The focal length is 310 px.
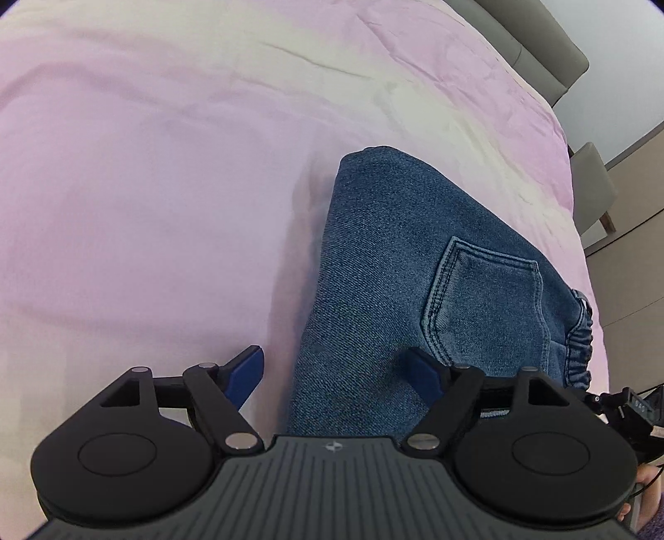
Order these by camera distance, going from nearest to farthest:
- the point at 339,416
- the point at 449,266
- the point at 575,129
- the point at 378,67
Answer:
1. the point at 339,416
2. the point at 449,266
3. the point at 378,67
4. the point at 575,129

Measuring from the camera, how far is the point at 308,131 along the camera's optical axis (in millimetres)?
241

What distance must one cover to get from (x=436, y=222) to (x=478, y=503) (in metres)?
0.181

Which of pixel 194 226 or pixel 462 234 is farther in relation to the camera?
pixel 462 234

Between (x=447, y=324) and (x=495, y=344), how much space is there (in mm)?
44

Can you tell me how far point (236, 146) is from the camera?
196 millimetres

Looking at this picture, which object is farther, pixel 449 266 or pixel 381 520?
pixel 449 266

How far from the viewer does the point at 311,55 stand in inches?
11.93

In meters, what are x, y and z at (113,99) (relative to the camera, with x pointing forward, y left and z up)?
(0.156, 0.163, 0.130)

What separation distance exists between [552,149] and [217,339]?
3.235ft

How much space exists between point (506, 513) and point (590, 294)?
74.5 centimetres

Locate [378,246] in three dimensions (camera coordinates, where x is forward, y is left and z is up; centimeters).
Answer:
(17.9, -2.6, 1.7)

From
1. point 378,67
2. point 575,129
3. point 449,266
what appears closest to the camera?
point 449,266

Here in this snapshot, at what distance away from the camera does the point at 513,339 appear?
18.9 centimetres

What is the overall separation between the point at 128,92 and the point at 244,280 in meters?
0.178

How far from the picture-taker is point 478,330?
0.184m

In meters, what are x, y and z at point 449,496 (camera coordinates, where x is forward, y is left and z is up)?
(0.044, -0.022, -0.041)

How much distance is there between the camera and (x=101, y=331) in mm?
114

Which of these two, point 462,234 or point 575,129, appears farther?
point 575,129

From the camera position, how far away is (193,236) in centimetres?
15.8

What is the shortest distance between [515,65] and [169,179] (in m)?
1.172

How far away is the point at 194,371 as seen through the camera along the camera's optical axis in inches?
3.58

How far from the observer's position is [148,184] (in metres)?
0.153
